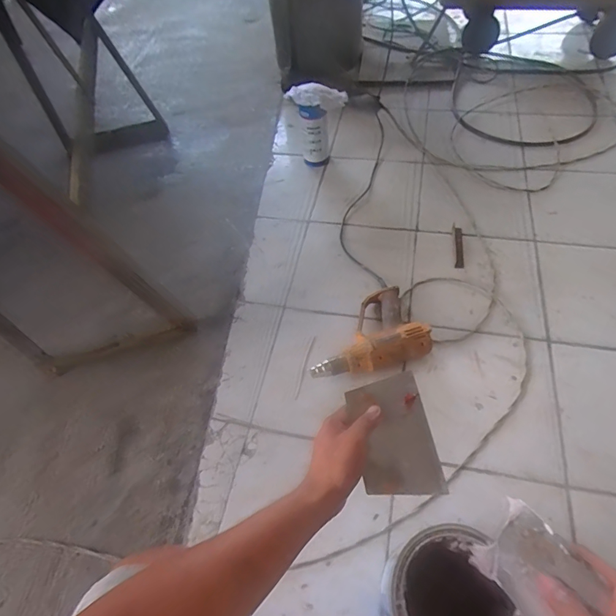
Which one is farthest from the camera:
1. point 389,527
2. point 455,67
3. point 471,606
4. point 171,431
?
point 455,67

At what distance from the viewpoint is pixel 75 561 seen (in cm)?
72.7

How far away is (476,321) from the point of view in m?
0.936

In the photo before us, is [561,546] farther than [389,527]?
No

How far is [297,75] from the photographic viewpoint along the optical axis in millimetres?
1673

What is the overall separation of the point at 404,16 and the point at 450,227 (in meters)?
1.362

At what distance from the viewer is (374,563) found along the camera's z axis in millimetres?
695

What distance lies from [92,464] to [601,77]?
2191 millimetres

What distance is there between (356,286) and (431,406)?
0.338m

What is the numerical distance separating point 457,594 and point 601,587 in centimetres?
40.3

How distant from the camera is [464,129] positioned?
1421mm

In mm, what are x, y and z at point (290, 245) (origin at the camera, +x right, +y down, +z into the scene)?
(-50, -179, 1144)

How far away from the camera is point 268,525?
38.1 cm

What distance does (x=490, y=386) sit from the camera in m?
0.840

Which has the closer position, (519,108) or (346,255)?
(346,255)

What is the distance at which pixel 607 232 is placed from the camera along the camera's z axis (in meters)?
1.088

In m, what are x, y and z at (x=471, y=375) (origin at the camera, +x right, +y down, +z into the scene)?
(0.350, 0.145, 0.858)

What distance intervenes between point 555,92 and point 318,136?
3.112 feet

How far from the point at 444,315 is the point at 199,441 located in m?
0.615

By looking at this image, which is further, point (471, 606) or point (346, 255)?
point (346, 255)

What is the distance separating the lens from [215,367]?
930mm

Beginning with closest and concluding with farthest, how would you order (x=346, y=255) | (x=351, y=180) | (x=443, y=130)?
(x=346, y=255), (x=351, y=180), (x=443, y=130)

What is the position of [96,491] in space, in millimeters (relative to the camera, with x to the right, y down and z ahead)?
(-424, 368, 806)
